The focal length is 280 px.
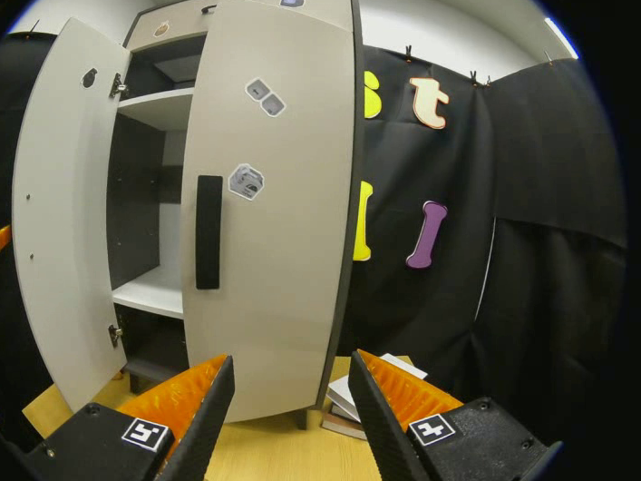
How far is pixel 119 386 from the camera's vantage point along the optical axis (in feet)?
1.581

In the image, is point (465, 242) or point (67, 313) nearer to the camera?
point (67, 313)

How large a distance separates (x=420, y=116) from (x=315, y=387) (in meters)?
1.094

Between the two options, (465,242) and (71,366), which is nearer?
(71,366)

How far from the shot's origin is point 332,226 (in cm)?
40.7

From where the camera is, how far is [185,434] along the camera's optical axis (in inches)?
2.45

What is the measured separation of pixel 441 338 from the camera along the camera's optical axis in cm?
110.3

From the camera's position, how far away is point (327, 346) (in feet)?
1.449

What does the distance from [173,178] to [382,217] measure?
710mm

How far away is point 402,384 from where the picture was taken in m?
0.105

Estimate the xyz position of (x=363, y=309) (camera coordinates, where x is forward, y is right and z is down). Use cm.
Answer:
(104.5, 17.4, 30.4)

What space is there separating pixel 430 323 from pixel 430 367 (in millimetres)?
287

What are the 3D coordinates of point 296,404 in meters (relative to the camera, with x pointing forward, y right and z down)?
(0.440, -0.036, 0.357)

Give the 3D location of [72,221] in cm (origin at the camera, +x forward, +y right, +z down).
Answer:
(31.2, -40.8, -5.0)

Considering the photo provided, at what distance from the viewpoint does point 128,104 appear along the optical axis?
359 millimetres

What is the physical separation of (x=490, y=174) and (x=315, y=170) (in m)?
1.038

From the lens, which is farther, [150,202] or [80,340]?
[150,202]

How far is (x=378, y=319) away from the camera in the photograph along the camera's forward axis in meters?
1.064

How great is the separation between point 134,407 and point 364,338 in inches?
43.61

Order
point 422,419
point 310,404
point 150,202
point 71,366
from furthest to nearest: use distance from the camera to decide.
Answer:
point 150,202, point 310,404, point 71,366, point 422,419

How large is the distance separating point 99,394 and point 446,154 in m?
1.514

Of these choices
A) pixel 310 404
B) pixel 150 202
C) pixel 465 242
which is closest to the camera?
pixel 310 404

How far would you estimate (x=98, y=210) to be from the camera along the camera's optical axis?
38.4 centimetres
